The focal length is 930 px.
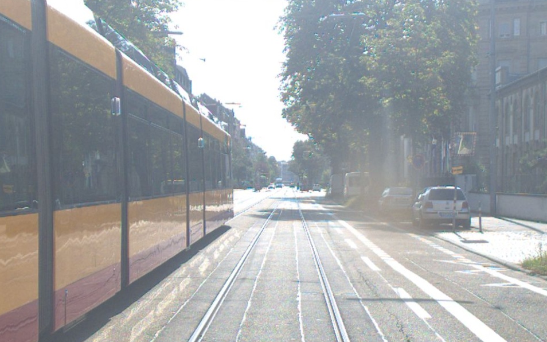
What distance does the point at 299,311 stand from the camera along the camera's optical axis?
35.5 feet

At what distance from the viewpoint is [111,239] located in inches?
379

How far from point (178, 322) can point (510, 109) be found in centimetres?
5863

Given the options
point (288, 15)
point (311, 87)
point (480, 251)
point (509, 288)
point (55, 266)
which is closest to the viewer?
point (55, 266)

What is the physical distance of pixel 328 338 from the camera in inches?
353

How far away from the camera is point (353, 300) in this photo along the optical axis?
468 inches

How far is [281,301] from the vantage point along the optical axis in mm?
11709

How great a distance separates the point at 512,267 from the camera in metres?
18.8

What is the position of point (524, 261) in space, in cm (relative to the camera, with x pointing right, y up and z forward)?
(510, -174, 1875)

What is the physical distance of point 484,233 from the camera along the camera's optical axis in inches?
1122

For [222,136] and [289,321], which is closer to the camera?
[289,321]

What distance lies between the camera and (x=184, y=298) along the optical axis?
11907 mm

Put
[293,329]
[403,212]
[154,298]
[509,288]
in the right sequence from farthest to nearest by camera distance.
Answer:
[403,212]
[509,288]
[154,298]
[293,329]

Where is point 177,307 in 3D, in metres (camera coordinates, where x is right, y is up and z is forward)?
(-1.14, -1.55, 10.98)

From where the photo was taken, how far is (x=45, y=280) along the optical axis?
714 cm

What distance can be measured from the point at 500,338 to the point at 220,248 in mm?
11869

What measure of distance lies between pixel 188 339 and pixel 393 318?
265cm

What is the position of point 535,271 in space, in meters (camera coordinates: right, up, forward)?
(4.93, -1.79, 17.37)

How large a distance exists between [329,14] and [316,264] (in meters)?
37.4

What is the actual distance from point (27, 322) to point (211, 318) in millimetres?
3511

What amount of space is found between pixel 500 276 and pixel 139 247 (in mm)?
7427

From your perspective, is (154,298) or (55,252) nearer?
(55,252)

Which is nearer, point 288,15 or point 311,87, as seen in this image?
point 288,15
